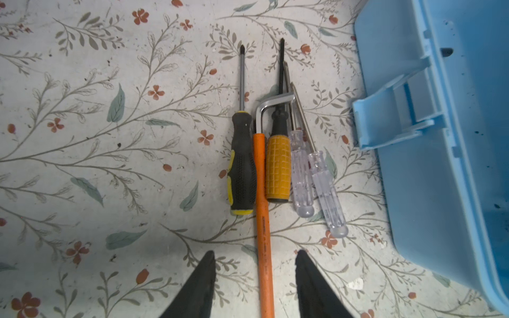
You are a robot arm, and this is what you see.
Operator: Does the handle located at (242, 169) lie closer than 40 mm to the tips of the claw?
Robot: nope
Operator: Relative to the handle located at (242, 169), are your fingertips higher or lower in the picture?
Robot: lower
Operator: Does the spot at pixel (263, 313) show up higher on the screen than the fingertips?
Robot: nope
